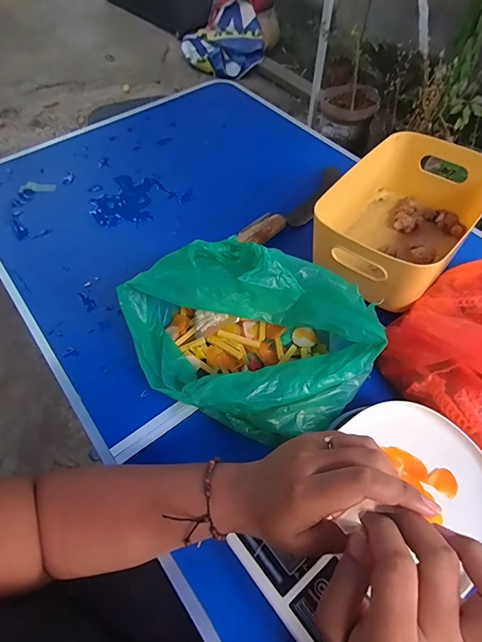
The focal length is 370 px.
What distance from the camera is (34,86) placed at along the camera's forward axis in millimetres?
1980

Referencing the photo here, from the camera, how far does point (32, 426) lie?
1080 mm

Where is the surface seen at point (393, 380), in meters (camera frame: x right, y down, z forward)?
(0.175, 0.069, 0.414)

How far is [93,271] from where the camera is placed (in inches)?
20.73

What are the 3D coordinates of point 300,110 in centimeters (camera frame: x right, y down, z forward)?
(33.1, -116.5, 206.0)

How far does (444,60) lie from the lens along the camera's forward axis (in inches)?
47.84

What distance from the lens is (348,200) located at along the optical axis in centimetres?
50.9

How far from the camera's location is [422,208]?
0.562 m

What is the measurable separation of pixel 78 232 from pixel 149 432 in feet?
1.125

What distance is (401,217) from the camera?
1.767ft

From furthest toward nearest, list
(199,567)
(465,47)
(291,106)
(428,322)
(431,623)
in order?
(291,106) → (465,47) → (428,322) → (199,567) → (431,623)

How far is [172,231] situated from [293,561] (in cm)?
46.4

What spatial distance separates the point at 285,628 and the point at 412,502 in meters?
0.182

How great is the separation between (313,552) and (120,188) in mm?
602

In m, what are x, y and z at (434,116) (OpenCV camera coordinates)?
(0.694, -0.729, 1.315)

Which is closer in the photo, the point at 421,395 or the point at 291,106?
the point at 421,395

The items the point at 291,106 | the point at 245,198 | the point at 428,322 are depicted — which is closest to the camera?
the point at 428,322

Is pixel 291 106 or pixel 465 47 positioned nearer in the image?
pixel 465 47

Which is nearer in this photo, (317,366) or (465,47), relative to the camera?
(317,366)

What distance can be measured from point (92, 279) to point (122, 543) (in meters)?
0.347

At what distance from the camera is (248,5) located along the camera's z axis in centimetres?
223.1

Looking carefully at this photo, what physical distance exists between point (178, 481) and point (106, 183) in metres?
0.530

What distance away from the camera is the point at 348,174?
47.7 cm
